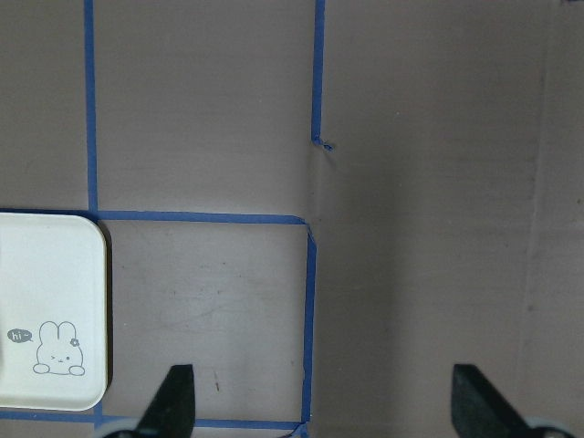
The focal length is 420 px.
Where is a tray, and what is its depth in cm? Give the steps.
Location: (51, 293)
Edges: (54, 214), (54, 410)
Span in pixels = 410 - 214 = 196 px
Actual span ≈ 22.8 cm
Depth = focal length × actual span / span in pixels = 420 × 22.8 / 196 = 48.9 cm
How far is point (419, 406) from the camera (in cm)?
48.6
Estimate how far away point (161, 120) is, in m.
0.453
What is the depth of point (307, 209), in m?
0.462
